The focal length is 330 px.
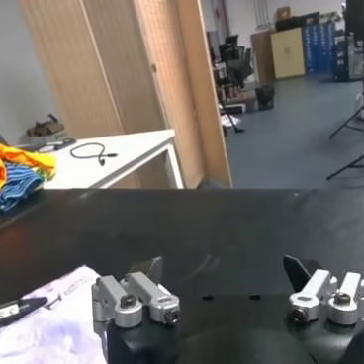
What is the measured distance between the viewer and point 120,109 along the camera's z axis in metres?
2.365

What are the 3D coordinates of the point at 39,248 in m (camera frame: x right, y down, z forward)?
(-0.272, 0.129, 0.649)

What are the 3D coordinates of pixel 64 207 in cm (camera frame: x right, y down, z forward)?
(-28.8, 6.3, 83.0)

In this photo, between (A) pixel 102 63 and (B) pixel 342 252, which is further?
(A) pixel 102 63

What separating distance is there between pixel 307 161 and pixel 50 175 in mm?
2289

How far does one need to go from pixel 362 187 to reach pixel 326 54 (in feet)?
15.763

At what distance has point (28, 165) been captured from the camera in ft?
3.360

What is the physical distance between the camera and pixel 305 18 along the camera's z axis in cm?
588.0

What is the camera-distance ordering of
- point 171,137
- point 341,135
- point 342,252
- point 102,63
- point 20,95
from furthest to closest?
point 20,95 > point 341,135 > point 102,63 > point 171,137 > point 342,252

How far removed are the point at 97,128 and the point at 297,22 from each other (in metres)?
5.124

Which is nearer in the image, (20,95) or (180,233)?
(180,233)

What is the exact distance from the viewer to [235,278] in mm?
421

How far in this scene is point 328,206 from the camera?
517 millimetres

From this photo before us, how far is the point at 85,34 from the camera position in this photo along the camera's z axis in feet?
7.085

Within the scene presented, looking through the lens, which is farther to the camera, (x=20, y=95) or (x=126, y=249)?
(x=20, y=95)

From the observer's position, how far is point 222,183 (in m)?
2.627

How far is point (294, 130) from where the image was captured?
3.734 m

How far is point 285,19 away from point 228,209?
6521 millimetres

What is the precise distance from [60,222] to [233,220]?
41.1 centimetres

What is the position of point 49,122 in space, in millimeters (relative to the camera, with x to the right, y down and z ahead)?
(-1467, -667, 3778)

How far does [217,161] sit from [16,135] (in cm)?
256.9

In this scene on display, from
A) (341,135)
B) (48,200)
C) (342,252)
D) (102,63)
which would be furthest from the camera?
(341,135)

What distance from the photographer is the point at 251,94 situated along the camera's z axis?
17.749ft
